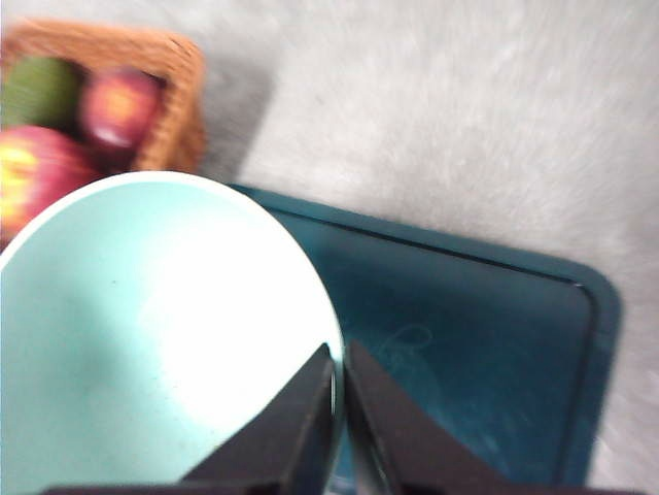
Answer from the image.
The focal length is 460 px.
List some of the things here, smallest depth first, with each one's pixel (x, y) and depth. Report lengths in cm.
1. dark teal tray: [510, 352], 24.8 cm
2. red apple: [40, 165], 28.0 cm
3. red apple: [118, 106], 28.3 cm
4. brown wicker basket: [176, 139], 28.5 cm
5. green avocado: [44, 92], 31.5 cm

